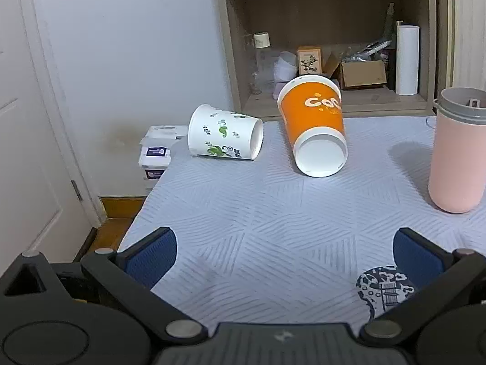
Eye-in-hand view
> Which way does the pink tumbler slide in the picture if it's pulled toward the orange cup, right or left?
left
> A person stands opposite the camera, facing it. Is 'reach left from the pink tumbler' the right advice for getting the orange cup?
no
